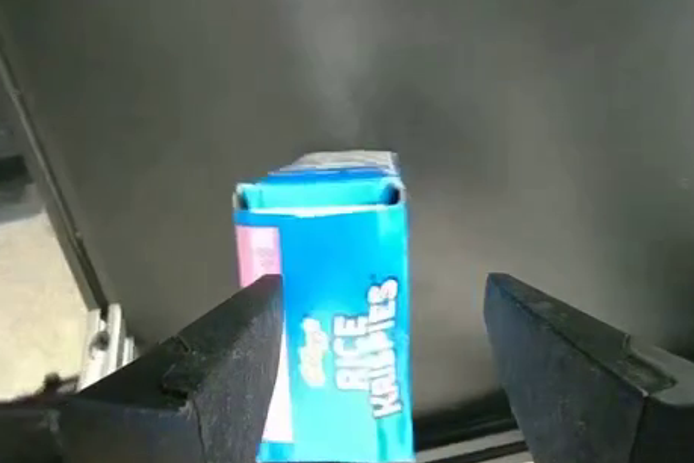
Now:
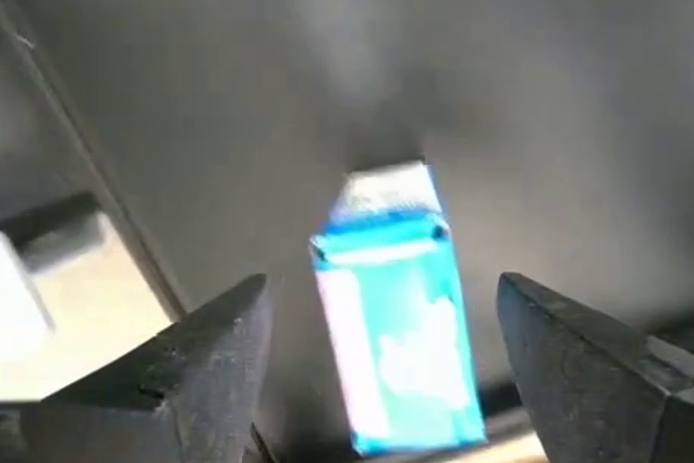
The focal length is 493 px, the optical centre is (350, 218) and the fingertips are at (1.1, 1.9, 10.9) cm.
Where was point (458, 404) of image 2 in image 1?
[389, 418]
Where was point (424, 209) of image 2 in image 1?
[377, 168]
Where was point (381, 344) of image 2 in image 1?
[304, 327]
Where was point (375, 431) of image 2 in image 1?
[279, 437]
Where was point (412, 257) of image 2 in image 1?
[356, 218]
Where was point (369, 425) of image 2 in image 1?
[274, 430]
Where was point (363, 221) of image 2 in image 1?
[303, 174]
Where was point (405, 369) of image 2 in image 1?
[329, 363]
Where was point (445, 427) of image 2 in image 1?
[369, 443]
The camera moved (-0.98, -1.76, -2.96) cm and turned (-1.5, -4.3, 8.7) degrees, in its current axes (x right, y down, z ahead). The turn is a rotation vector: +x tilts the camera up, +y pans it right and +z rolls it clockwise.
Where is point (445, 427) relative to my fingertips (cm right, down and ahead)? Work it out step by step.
In image 1: (369, 443)
Lens distortion: small
With the camera's turn undone = (369, 443) rotated by (1.5, 4.3, -8.7) degrees = (439, 421)
Shift in x = 439 - 445 = -6 px, too small to triangulate
Estimated depth: about 15.0 cm
Right of the camera = (x - centre x) * depth / focal length = (445 - 350) * 15.0 / 493 = 2.9 cm
Down from the camera = (y - centre y) * depth / focal length = (427 - 218) * 15.0 / 493 = 6.4 cm
From the fingertips = (right, down, depth) - fingertips = (2.9, 6.4, 15.0) - (1.1, 1.9, 10.9) = (1.8, 4.5, 4.1) cm
Would the fingertips close on that exact spot? no
